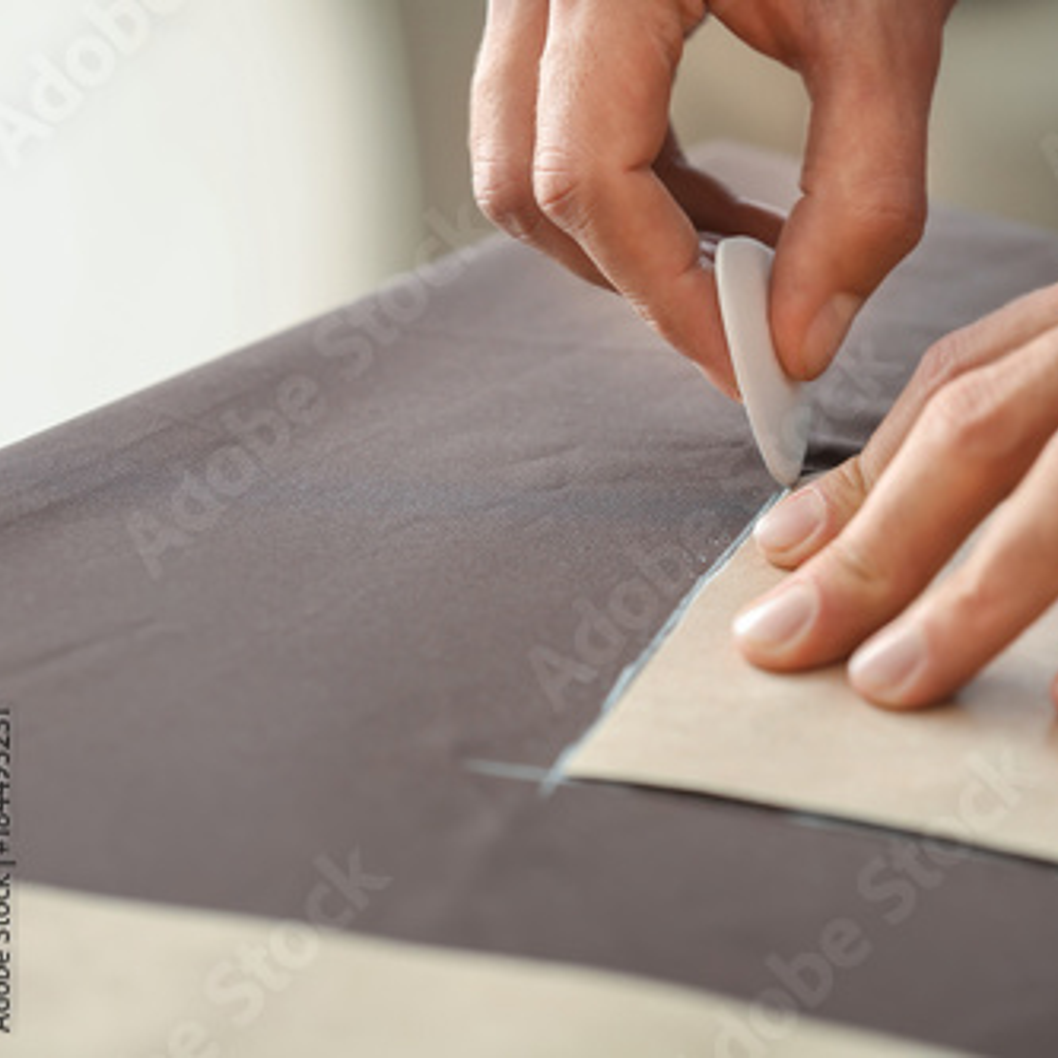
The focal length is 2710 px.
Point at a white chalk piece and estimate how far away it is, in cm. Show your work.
Pixel: (760, 360)
Edges: (732, 239), (792, 484)
Size in pixels = √((792 − 732)² + (484 − 239)²) = 252 px
True size ≈ 4.9 cm
Distance from the camera = focal length × true size / size in pixels = 2710 × 4.9 / 252 = 52.7 cm
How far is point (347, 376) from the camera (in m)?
0.597
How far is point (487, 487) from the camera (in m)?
0.538
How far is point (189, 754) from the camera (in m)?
0.444
